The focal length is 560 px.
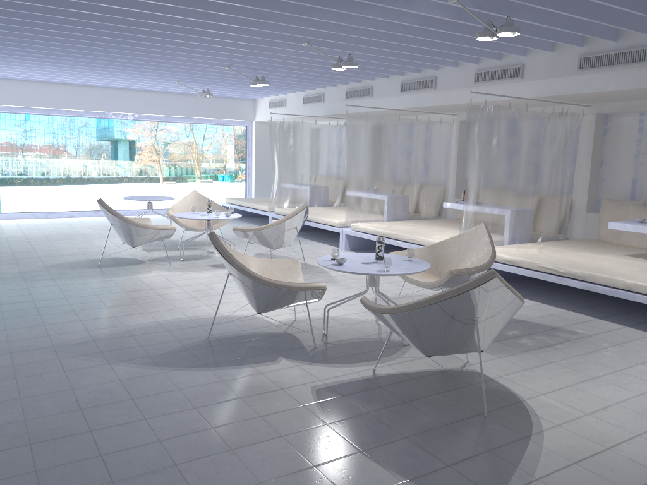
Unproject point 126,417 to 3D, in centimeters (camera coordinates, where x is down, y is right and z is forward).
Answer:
(86, -97, 274)

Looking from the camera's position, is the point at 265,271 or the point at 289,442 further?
the point at 265,271

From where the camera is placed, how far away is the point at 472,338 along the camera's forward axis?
10.0 feet

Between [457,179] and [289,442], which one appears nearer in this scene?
[289,442]

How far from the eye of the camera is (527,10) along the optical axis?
4.67 m

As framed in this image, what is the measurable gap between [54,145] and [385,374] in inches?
422

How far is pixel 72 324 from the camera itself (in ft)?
13.7

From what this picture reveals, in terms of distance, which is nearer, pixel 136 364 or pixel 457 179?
pixel 136 364

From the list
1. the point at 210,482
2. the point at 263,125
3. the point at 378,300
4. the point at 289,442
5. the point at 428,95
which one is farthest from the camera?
the point at 263,125

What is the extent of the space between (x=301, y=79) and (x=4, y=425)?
707cm

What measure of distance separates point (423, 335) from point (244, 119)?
9.85 m

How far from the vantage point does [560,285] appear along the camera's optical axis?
595 centimetres

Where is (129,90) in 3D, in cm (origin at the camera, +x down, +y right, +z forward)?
(-291, -371, 1073)

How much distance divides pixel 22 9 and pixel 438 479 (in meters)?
4.99

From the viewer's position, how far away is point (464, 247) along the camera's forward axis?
489cm

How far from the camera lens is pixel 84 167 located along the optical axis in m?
12.1

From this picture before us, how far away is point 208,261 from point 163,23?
2.73m

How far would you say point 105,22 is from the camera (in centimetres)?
521

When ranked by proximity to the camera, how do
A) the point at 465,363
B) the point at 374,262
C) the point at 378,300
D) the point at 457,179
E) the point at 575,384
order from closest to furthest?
1. the point at 575,384
2. the point at 465,363
3. the point at 374,262
4. the point at 378,300
5. the point at 457,179

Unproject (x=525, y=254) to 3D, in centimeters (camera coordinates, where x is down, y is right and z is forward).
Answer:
(11, 196, 543)

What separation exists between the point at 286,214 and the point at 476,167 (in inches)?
156

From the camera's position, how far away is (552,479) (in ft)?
7.57

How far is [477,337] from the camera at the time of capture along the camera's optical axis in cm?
293
